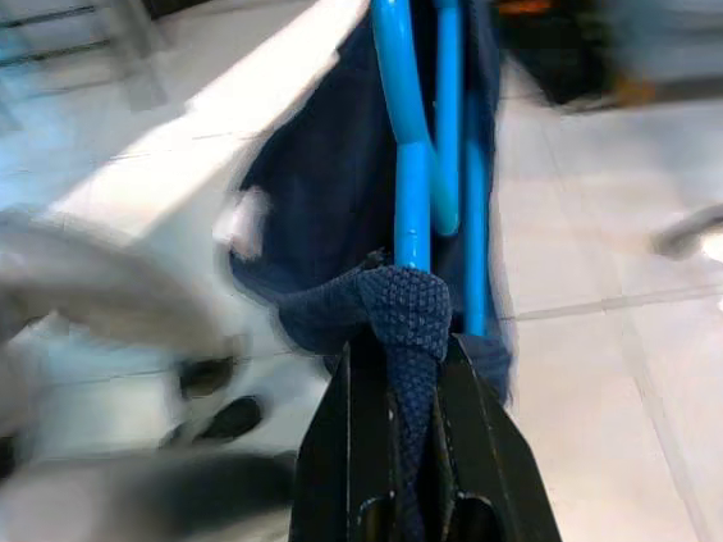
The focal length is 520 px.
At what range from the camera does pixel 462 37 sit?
173mm

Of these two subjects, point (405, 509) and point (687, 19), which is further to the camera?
point (687, 19)

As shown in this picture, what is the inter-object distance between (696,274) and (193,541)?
900 millimetres

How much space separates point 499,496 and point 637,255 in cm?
97.8

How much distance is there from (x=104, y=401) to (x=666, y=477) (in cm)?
90.4

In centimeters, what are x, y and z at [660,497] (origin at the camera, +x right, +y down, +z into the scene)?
(43.4, 32.8, 74.9)

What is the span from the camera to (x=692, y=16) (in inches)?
32.51

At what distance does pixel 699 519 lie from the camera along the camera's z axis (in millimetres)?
730

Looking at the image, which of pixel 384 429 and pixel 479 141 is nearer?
pixel 384 429

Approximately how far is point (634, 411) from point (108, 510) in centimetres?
76.8

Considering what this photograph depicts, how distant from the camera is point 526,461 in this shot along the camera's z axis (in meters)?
0.070

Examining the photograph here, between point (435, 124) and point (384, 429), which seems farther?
point (435, 124)

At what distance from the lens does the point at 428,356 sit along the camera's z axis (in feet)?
0.255

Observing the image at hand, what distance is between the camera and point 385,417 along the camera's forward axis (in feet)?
0.235

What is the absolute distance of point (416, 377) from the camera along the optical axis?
0.248 feet

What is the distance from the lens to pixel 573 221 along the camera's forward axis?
961 mm

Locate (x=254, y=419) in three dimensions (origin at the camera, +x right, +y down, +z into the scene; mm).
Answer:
(-170, 234, 815)

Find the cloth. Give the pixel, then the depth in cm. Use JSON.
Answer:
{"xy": [407, 313], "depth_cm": 7.9}
